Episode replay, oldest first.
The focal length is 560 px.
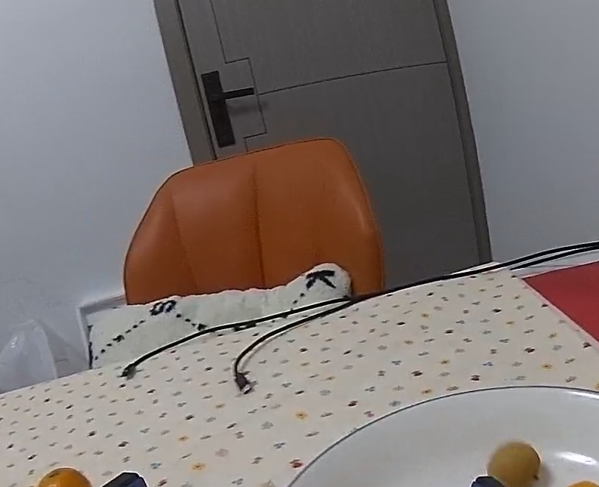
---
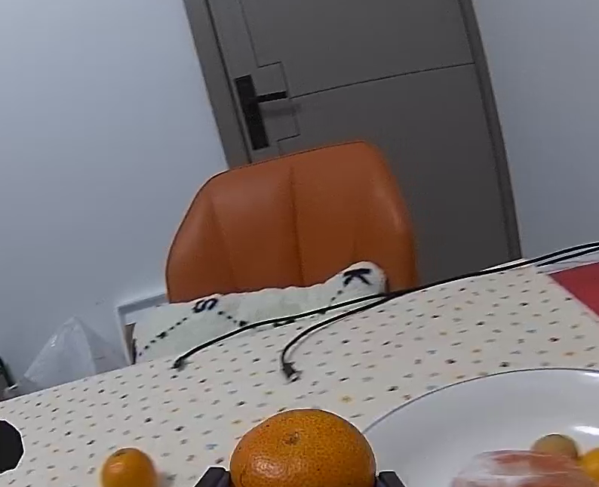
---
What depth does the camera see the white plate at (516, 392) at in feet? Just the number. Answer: 1.0
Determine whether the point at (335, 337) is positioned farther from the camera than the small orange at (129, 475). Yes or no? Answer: yes
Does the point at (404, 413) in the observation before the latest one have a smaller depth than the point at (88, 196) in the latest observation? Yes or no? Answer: yes
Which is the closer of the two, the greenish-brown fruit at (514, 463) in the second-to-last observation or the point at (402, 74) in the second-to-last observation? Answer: greenish-brown fruit at (514, 463) in the second-to-last observation
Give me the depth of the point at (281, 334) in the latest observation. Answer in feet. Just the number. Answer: 2.0
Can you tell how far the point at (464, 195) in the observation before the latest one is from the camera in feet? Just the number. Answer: 6.0
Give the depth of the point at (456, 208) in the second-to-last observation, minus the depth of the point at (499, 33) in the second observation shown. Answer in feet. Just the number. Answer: 0.9
